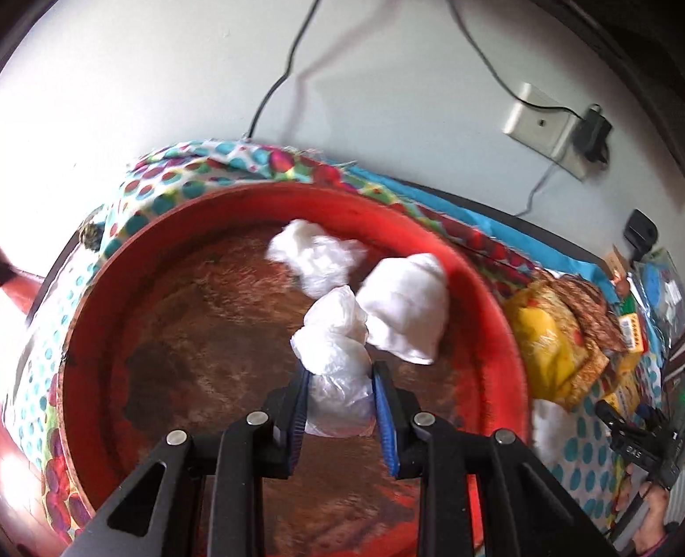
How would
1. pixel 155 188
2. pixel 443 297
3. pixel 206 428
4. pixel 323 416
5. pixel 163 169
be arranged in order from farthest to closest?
1. pixel 163 169
2. pixel 155 188
3. pixel 443 297
4. pixel 206 428
5. pixel 323 416

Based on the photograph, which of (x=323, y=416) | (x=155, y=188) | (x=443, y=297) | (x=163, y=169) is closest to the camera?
(x=323, y=416)

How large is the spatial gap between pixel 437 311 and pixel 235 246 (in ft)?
0.565

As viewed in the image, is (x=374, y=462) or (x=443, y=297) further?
(x=443, y=297)

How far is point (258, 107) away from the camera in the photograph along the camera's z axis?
27.9cm

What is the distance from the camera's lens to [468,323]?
0.208 metres

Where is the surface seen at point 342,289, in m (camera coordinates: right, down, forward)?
(0.000, 0.005, 0.125)

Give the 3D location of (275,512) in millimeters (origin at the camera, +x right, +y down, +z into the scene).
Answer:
(-39, 134, 108)

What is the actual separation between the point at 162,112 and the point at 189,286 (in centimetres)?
28.7

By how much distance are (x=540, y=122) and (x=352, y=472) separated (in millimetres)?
426

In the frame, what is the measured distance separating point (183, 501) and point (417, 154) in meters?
0.382

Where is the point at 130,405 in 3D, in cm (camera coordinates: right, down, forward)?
(-14.3, 8.3, 12.5)

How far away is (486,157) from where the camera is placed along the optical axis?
30.6 centimetres

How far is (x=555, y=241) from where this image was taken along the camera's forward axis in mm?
361

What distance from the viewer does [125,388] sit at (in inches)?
5.13

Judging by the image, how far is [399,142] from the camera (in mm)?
311

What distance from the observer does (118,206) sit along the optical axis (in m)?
0.221

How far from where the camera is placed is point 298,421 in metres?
0.077

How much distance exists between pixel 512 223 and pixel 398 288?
30.8 centimetres

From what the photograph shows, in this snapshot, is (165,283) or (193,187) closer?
(165,283)

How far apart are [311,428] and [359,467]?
0.071 metres

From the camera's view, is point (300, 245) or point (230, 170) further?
point (230, 170)

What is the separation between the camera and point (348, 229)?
25.1 centimetres
